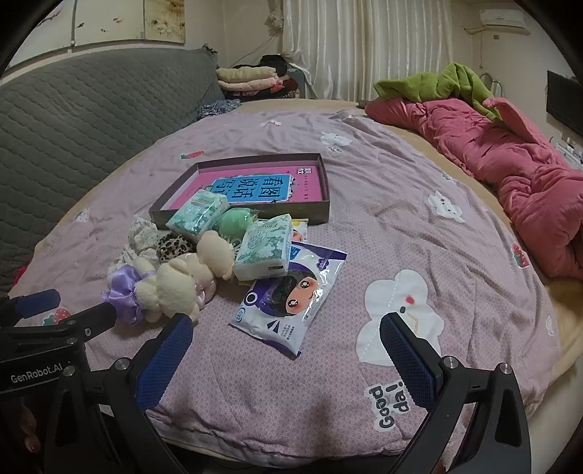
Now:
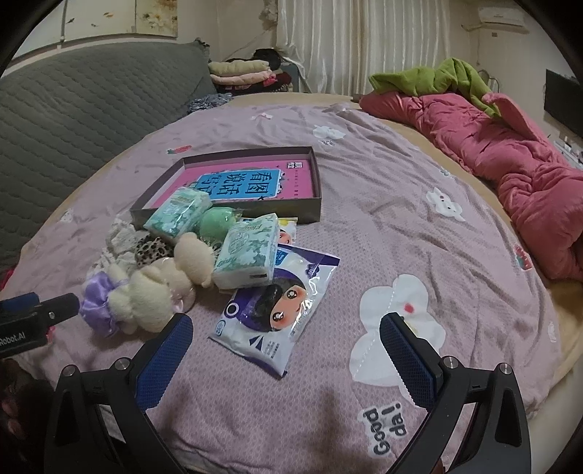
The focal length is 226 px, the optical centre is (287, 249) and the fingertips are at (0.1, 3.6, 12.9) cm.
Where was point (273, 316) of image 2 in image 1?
[288, 303]
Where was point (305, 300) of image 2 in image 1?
[316, 289]
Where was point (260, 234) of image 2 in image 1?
[276, 231]
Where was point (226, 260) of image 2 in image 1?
[246, 254]
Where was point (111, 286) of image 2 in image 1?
[138, 277]
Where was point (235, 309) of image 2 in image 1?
[254, 298]
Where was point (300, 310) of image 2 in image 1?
[313, 298]
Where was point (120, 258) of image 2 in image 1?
[143, 254]
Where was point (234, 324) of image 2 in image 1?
[253, 311]
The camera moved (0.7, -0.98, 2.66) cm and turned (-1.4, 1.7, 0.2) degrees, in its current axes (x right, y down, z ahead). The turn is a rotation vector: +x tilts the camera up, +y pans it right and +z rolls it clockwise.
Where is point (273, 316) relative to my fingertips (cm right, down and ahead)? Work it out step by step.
In image 1: (288, 303)
Lens distortion: small
With the camera's turn undone = (288, 303) rotated by (1.4, -1.7, -0.2) degrees = (281, 297)
Shift in y = 297 - 316 = -19 px
Pixels from centre = 297 - 249 = 48 px
Depth = (focal length × move down - pixels from centre × move ahead) / shift = (226 × (-0.98) - 48 × 2.66) / (-19) = (-221.48 - 127.68) / (-19) = -349.16 / (-19) = 18.4 cm
Right of the camera ≈ -1.2 cm
Down from the camera ≈ 5.6 cm
From the fingertips = (right, down, depth) - fingertips = (-1.2, 5.6, 18.4) - (0.1, 3.6, 12.9) = (-1.3, 2.0, 5.5) cm
Would the fingertips close on that exact spot? no
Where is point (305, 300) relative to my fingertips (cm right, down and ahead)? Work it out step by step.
In image 1: (316, 289)
Lens distortion: small
With the camera's turn undone = (316, 289) rotated by (1.4, -1.7, -0.2) degrees = (309, 283)
Shift in y = 283 - 300 = -17 px
Pixels from centre = 283 - 249 = 34 px
Depth = (focal length × move down - pixels from centre × move ahead) / shift = (226 × (-0.98) - 34 × 2.66) / (-17) = (-221.48 - 90.44) / (-17) = -311.92 / (-17) = 18.3 cm
Right of the camera = (x - centre x) × depth / focal length = (305 - 287) × 18.3 / 226 = 1.5 cm
Down from the camera = (y - centre y) × depth / focal length = (300 - 249) × 18.3 / 226 = 4.1 cm
From the fingertips = (right, down, depth) - fingertips = (1.5, 4.1, 18.3) - (0.1, 3.6, 12.9) = (1.4, 0.5, 5.4) cm
Would the fingertips close on that exact spot? no
